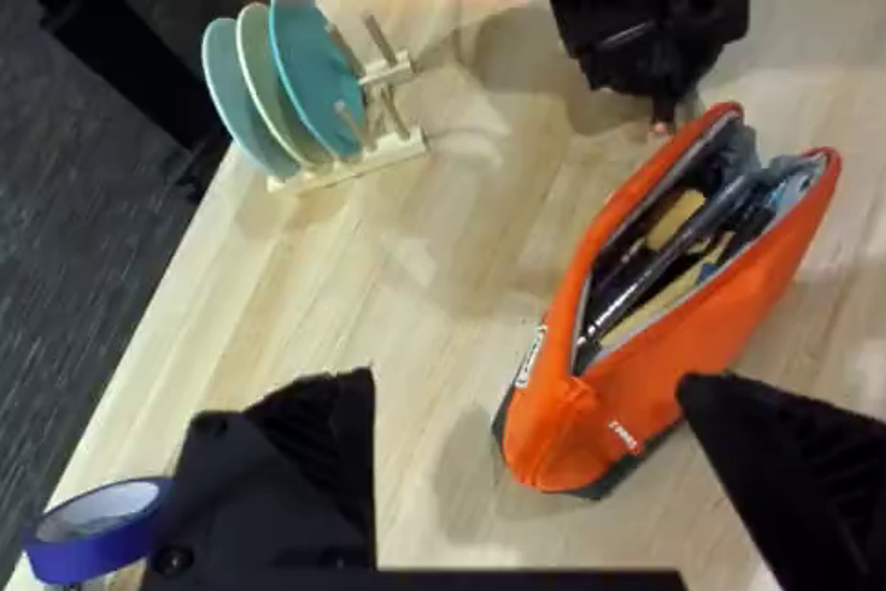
End to end, the bag @ 590,405 spans about 22cm.
Out of the blue tape roll @ 90,538 and the bag @ 590,405, the one further from the camera is the blue tape roll.
The estimated depth of the orange fabric @ 561,441 from the camera is 33cm.
